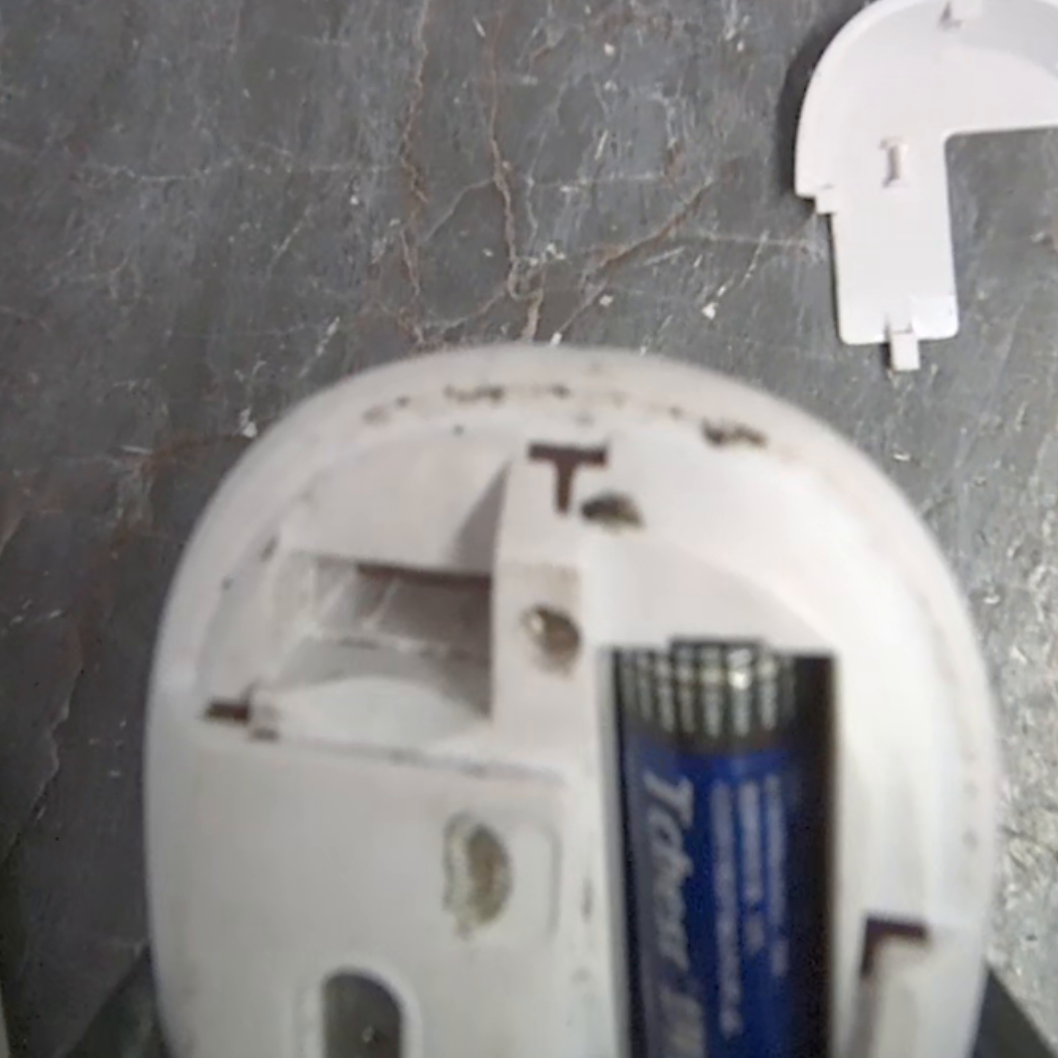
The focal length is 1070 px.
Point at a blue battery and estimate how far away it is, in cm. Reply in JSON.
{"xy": [720, 703], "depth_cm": 6.8}
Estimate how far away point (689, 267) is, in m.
0.18
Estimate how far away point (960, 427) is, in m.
0.17
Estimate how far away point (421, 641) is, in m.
0.07
